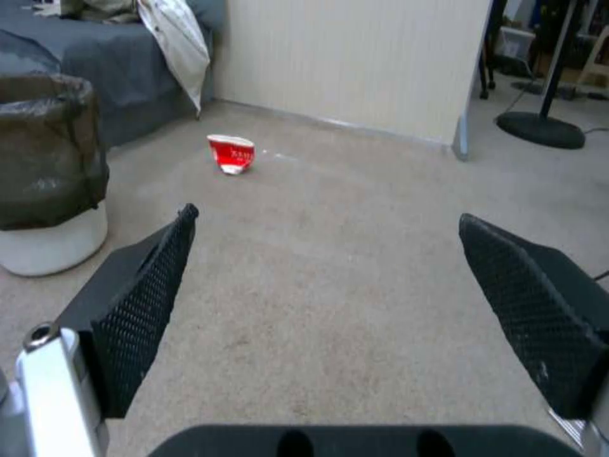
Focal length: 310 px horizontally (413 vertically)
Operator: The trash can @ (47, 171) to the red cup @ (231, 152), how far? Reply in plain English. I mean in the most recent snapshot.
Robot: Just about 52 cm.
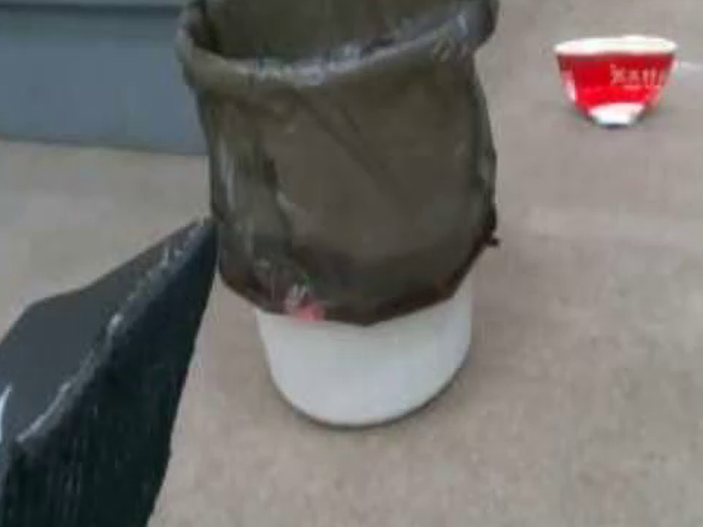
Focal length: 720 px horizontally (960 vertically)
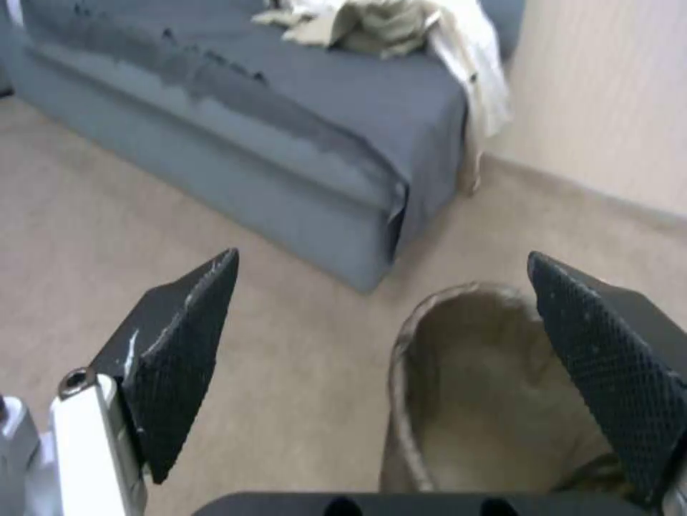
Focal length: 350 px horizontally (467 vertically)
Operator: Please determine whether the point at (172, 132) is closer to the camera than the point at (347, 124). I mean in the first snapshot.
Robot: Yes
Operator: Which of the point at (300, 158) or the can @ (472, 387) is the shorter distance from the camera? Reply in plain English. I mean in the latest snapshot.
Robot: Should be the can @ (472, 387).
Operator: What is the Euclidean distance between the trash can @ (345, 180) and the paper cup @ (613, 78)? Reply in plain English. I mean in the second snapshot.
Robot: Looks like 59 cm.
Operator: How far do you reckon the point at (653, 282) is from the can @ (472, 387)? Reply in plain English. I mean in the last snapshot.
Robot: My estimate is 74 cm.
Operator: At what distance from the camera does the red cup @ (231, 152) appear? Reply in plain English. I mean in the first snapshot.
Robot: Approximately 100 cm.
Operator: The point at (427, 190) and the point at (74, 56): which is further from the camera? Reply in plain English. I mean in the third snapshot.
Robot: The point at (74, 56) is the more distant one.
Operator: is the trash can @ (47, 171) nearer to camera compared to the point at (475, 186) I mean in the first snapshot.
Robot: Yes
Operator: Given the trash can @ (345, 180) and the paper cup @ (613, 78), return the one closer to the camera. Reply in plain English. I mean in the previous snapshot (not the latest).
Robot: The trash can, I think.
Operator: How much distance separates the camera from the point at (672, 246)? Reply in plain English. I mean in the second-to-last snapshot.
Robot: The point at (672, 246) sits about 74 cm away.
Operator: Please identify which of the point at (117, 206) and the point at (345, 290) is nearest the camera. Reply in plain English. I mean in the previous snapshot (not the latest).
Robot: The point at (345, 290) is nearer.
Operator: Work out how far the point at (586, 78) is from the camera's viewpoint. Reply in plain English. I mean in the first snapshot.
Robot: Maybe 310 cm.
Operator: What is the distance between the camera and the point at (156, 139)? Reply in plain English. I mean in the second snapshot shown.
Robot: It's roughly 110 cm from the lens.
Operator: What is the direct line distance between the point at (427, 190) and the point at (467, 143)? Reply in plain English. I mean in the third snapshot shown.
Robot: About 29 cm, straight-line.
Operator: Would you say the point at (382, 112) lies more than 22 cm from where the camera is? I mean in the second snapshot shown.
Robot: Yes
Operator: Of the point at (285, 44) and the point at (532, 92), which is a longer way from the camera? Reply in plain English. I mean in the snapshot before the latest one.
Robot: the point at (532, 92)
